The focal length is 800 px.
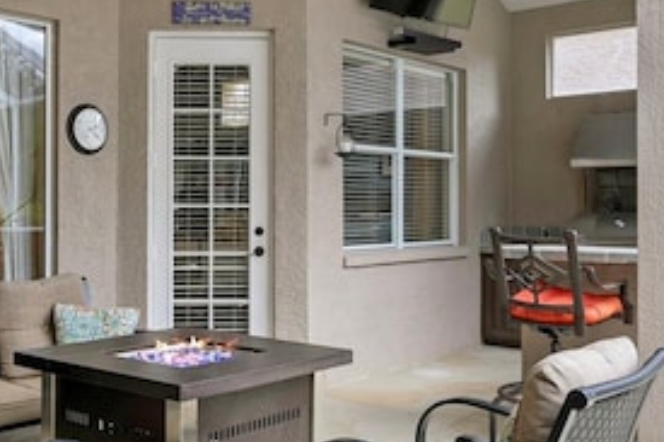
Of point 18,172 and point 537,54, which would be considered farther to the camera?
point 537,54

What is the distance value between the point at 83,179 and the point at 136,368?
267cm

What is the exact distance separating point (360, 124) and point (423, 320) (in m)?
1.75

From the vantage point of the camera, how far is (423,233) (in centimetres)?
703

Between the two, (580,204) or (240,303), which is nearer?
(240,303)

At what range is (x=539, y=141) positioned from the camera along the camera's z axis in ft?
25.5

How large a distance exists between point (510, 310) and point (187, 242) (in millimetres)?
2318

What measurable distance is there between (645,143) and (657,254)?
1.46ft

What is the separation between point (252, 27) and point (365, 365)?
8.63ft

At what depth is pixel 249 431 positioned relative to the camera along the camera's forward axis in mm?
2993

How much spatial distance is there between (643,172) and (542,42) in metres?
4.68

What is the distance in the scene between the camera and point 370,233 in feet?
21.0

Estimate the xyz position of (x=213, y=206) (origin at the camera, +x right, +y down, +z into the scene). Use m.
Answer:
(-0.84, -0.10, 5.61)

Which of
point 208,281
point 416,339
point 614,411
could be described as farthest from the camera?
point 416,339

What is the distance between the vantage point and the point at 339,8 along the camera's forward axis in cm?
586

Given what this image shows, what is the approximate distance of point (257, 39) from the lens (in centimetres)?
561

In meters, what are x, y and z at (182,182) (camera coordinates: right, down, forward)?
(-1.06, -0.27, 5.57)

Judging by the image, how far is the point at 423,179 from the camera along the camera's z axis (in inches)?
277

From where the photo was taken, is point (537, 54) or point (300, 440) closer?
point (300, 440)

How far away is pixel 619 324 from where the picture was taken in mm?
4670

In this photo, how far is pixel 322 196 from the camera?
18.7 ft

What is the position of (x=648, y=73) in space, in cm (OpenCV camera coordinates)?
(125, -59, 335)

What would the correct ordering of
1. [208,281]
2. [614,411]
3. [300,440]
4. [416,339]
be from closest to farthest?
[614,411], [300,440], [208,281], [416,339]
